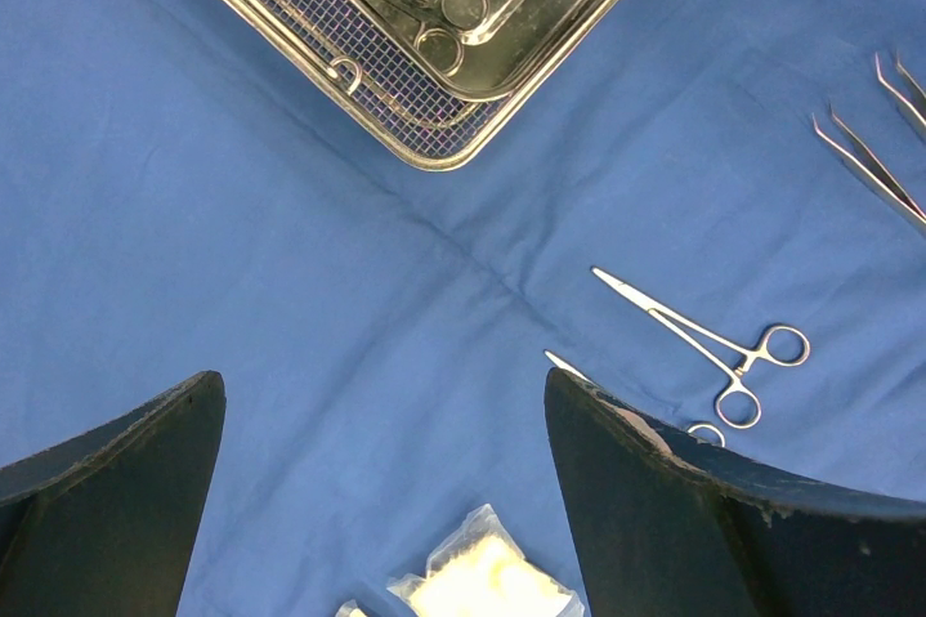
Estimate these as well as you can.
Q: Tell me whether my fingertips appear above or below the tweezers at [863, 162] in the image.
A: below
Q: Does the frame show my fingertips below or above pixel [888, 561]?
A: above
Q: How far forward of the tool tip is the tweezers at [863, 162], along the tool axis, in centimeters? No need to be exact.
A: approx. 18 cm
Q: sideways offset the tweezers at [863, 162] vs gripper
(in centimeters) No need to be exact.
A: 28 cm right
